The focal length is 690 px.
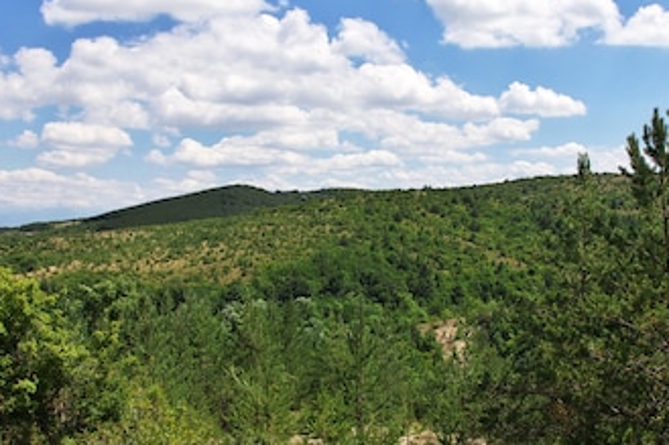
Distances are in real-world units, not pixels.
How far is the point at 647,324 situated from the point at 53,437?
14.5 m

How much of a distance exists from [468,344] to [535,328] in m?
23.1

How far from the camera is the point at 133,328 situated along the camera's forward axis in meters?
33.3

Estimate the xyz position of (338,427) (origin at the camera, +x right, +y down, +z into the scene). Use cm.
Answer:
(19, 763, 2562)

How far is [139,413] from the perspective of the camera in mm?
14514

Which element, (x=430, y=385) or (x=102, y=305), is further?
(x=430, y=385)

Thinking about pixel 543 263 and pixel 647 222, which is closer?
pixel 647 222

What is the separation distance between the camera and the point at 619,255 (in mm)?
12413

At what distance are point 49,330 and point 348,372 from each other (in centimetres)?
1565

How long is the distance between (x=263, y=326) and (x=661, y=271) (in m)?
27.2

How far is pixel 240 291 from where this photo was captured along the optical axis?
78570mm

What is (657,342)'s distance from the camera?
11128mm

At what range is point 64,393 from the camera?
1861 centimetres

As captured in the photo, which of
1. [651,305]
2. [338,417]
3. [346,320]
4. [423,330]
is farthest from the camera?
[423,330]

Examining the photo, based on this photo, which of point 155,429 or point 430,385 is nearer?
point 155,429

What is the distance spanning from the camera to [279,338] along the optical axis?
40207 mm

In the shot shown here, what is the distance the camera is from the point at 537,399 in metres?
14.2

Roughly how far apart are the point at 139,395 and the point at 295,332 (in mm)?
21136

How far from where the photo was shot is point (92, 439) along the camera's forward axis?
1250 cm

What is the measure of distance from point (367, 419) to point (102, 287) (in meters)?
12.2

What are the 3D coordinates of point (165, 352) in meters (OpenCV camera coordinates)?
(-7.78, 6.07, 32.69)

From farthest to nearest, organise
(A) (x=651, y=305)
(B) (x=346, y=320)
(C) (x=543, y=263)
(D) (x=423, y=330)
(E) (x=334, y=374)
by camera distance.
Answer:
(D) (x=423, y=330) > (B) (x=346, y=320) > (E) (x=334, y=374) > (C) (x=543, y=263) > (A) (x=651, y=305)

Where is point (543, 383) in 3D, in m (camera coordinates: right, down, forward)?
(4.21, 3.22, 13.55)
